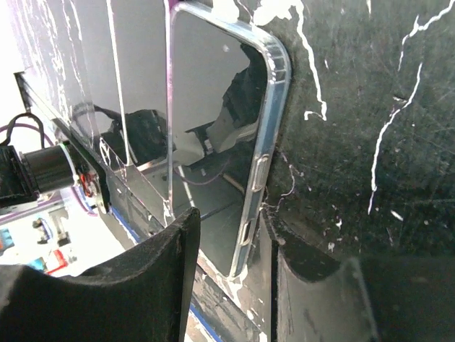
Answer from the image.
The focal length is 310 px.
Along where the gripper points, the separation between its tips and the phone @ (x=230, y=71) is four centimetres.
